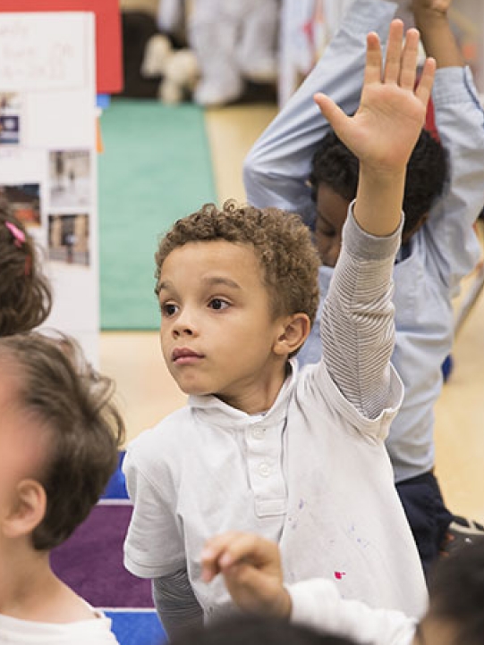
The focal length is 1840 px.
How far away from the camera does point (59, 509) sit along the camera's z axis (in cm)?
180

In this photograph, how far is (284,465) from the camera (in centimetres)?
213

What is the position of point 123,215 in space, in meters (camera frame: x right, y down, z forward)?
(-0.45, -0.40, 6.87)

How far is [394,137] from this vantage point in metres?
2.04

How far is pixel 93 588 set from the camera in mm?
3372

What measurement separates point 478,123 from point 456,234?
0.18 metres

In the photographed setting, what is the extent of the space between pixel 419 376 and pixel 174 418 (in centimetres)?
79

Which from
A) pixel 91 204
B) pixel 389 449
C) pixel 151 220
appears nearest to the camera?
pixel 389 449

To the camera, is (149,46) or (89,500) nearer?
(89,500)

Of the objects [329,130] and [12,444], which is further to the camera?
[329,130]

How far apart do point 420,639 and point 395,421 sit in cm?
158

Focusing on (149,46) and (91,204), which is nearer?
(91,204)

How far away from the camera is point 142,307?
554 cm

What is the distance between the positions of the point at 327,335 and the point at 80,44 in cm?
202

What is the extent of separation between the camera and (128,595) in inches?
131

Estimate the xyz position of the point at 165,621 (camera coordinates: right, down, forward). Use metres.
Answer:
(-0.10, 0.39, 2.42)

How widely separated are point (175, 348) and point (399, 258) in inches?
34.5

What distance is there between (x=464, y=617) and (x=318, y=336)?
1.56 meters

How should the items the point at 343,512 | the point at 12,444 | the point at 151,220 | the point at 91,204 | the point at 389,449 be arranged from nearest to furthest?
the point at 12,444 < the point at 343,512 < the point at 389,449 < the point at 91,204 < the point at 151,220

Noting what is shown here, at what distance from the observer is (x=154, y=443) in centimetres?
218

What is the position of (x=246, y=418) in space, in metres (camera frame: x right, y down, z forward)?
(0.01, 0.11, 2.15)

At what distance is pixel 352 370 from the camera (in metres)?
2.15

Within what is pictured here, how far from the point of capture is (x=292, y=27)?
26.7 feet
